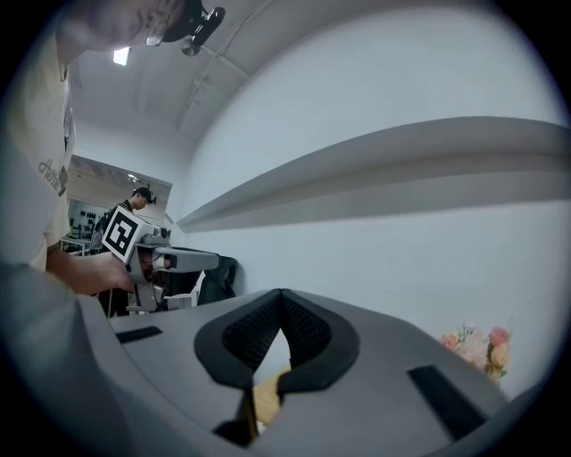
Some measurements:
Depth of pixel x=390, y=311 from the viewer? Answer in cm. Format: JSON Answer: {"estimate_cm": 28.1}
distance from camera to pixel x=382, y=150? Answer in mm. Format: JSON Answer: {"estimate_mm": 289}
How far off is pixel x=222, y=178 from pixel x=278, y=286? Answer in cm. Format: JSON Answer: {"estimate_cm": 65.1}
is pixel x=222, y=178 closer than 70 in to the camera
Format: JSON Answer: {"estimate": true}
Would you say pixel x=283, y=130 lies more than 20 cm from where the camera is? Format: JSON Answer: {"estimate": true}
